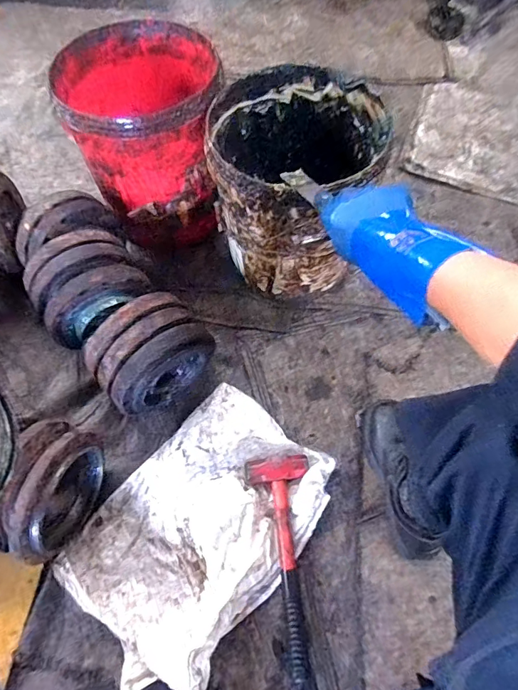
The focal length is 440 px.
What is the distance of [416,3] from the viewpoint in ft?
4.683

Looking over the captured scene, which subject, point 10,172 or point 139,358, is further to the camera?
point 10,172

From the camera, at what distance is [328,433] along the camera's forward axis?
825 mm

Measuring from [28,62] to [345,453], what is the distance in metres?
1.387

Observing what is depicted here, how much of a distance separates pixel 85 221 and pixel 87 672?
0.747 m

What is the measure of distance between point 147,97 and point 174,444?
0.718 meters

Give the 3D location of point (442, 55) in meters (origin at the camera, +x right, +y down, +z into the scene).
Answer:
(0.554, -0.872, 1.327)

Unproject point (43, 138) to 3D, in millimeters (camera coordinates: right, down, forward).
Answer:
(-558, -536, 1142)

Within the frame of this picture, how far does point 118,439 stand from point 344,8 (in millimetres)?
1485

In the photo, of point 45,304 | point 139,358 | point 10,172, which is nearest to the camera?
point 139,358

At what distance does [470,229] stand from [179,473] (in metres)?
0.863

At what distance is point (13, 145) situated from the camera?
44.02 inches

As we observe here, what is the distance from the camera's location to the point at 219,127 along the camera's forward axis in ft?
2.546

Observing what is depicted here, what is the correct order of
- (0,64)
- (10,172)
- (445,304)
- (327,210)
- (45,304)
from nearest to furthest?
(445,304) → (327,210) → (45,304) → (10,172) → (0,64)

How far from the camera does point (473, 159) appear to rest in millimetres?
1112

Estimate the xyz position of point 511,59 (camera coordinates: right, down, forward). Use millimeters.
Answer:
(744, -840, 1295)

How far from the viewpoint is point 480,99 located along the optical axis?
123.8 centimetres

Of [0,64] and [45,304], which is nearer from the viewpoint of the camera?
[45,304]

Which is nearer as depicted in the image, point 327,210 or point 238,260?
point 327,210

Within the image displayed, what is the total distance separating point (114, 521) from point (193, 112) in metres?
0.701

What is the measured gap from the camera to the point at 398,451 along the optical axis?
2.332ft

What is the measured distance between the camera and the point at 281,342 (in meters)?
0.895

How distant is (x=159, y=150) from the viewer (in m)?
0.753
